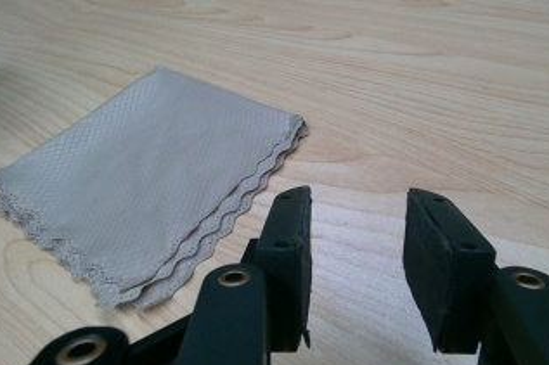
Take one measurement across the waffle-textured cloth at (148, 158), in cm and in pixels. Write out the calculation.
True size ≈ 12.5 cm
Edge pixels: (57, 257), (215, 87)
Apparent size = √((215 - 57)² + (257 - 87)²) = 232 px
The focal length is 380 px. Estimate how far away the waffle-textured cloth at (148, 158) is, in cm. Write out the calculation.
Distance from the camera = focal length · true size / apparent size = 380 · 12.5 / 232 = 20.5 cm
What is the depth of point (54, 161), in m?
0.214
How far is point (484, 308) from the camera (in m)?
0.071
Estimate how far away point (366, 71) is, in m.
0.232
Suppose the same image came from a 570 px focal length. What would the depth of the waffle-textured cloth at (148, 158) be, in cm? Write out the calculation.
Distance from the camera = focal length · true size / apparent size = 570 · 12.5 / 232 = 30.7 cm
